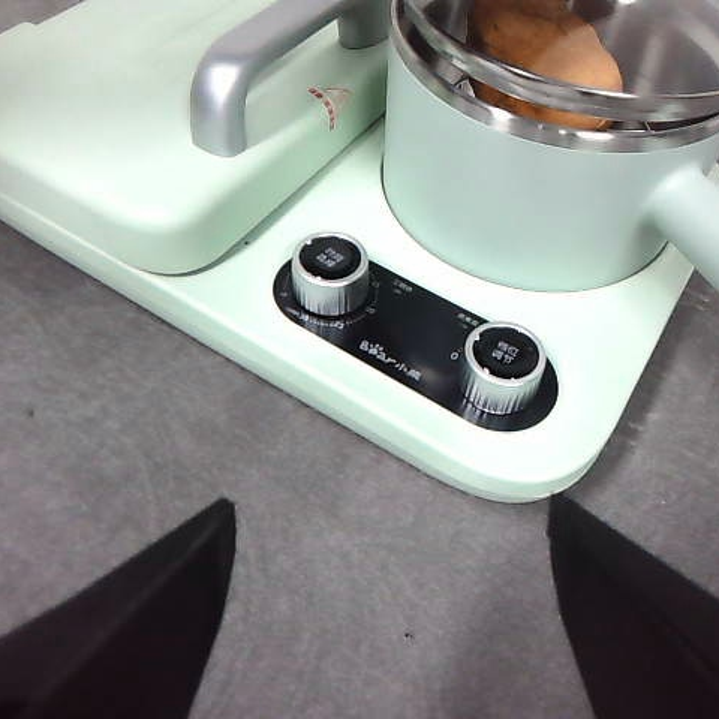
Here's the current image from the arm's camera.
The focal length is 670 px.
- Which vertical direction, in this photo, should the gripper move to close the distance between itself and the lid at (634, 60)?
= up
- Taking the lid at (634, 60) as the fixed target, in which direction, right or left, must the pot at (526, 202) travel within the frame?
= right
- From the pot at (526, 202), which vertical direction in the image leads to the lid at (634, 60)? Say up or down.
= up
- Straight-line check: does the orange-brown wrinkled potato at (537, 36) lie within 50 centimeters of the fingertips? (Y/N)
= Y
